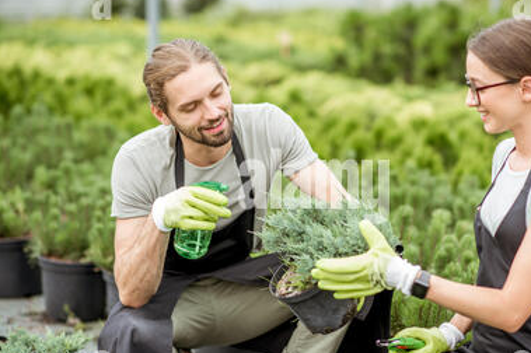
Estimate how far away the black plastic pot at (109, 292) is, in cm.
370.9
